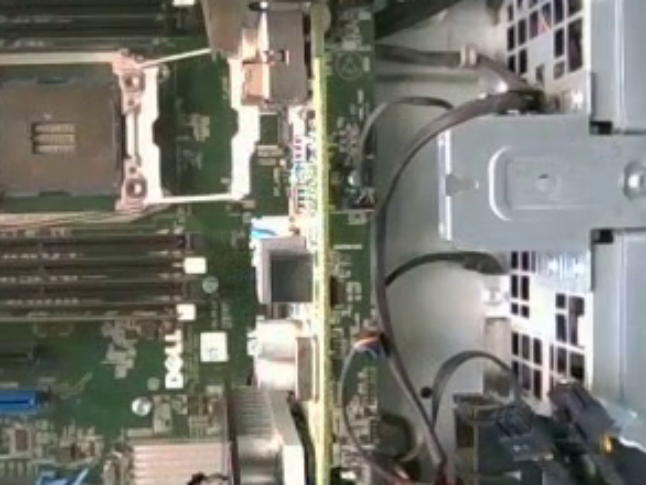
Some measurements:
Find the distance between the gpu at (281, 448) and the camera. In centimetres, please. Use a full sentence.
From the lens, the gpu at (281, 448) is about 14 cm away.
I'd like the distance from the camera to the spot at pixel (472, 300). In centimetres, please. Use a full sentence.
Along the camera's viewing axis, the spot at pixel (472, 300) is 42 cm out.
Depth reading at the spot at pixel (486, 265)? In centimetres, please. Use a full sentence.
By my estimate, the spot at pixel (486, 265) is 41 cm from the camera.
